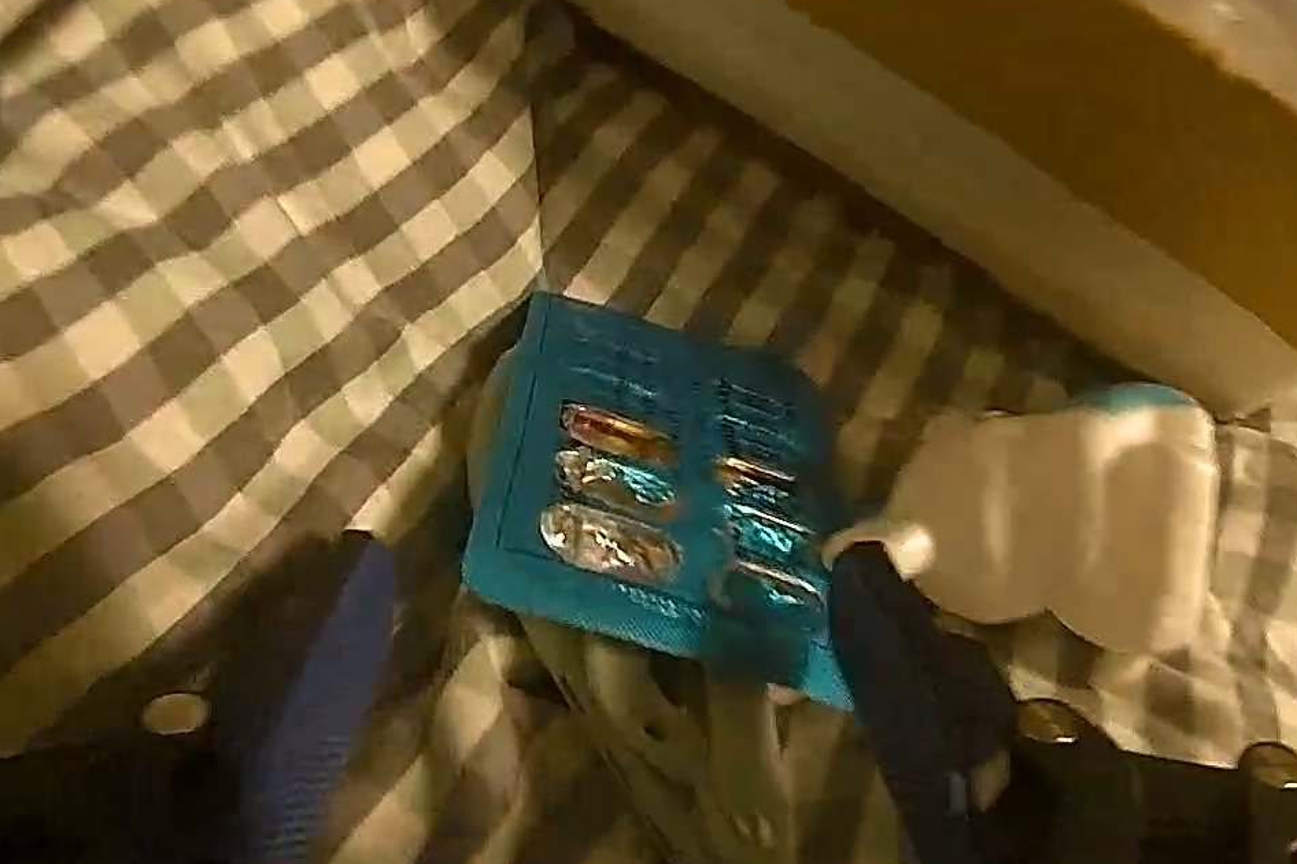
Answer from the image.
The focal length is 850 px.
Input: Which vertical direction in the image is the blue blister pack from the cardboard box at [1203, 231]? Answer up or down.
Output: down
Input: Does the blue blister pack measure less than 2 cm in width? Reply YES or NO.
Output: NO
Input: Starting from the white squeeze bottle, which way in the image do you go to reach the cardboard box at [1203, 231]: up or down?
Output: up
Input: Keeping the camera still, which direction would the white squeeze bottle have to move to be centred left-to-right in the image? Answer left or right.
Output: left
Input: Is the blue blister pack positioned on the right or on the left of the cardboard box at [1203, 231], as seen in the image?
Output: left
